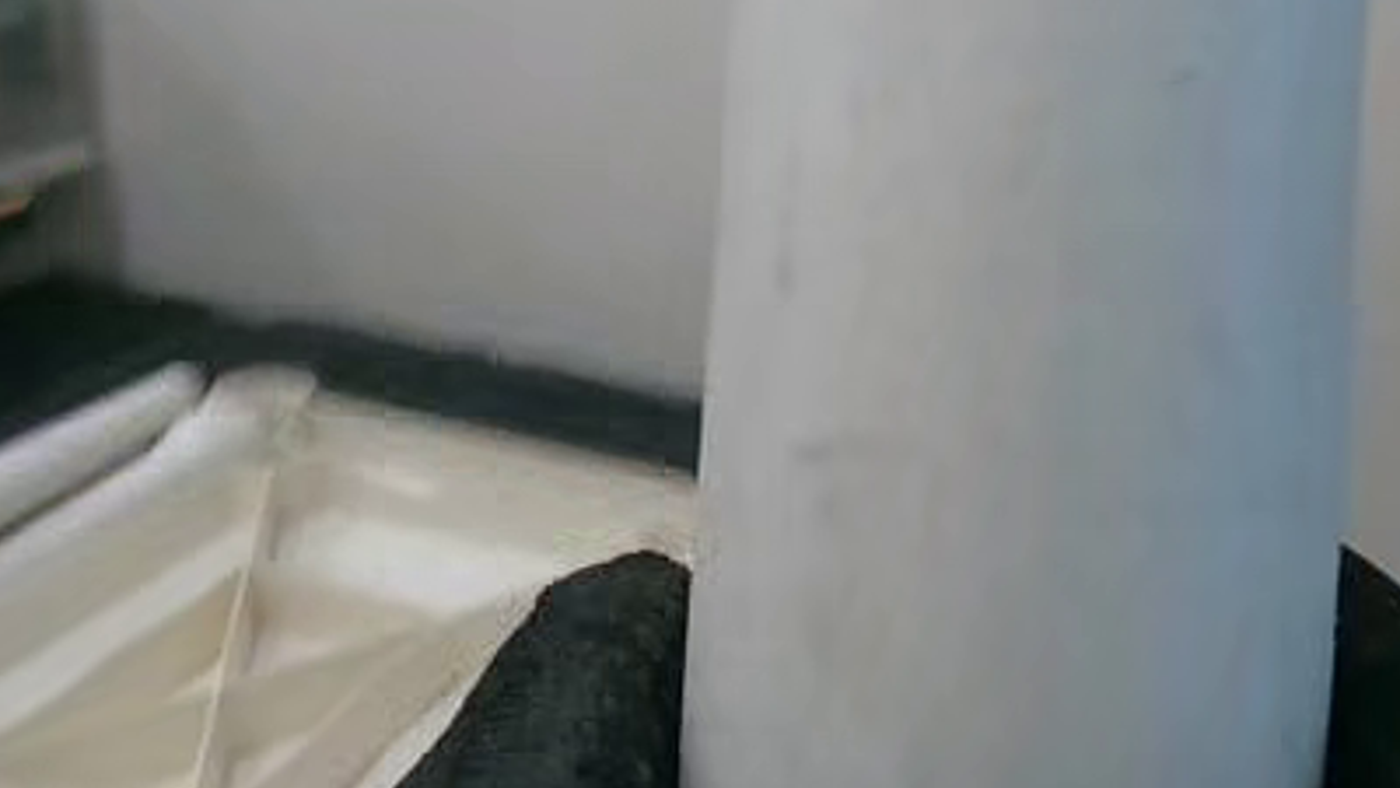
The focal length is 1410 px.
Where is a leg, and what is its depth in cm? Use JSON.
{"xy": [1027, 478], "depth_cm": 6.2}
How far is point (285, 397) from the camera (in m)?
0.746
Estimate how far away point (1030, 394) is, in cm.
6.1
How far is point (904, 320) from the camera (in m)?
0.063
